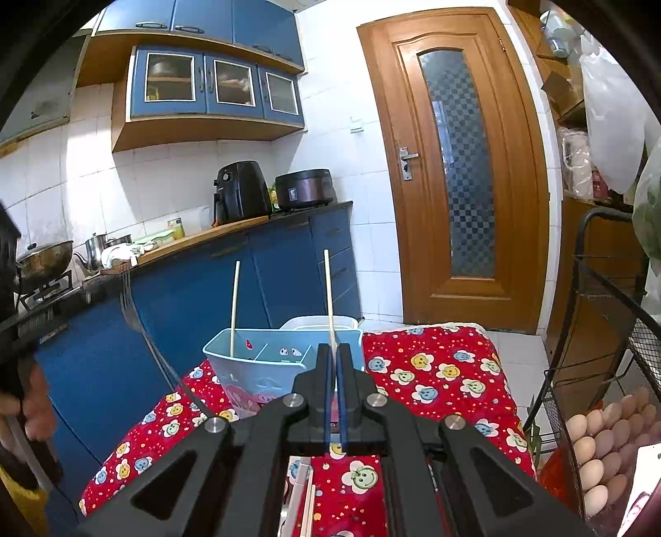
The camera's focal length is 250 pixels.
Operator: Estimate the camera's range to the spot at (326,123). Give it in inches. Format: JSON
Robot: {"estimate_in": 52.4}
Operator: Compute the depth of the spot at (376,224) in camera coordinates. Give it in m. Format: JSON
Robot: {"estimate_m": 1.458}
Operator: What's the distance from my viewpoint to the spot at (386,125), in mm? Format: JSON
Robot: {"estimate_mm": 1154}
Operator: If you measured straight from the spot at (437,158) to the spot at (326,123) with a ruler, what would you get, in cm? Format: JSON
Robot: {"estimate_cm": 70.7}
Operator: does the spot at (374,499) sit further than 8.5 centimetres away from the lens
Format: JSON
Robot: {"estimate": true}
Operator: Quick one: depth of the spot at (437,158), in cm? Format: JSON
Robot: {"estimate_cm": 110.6}
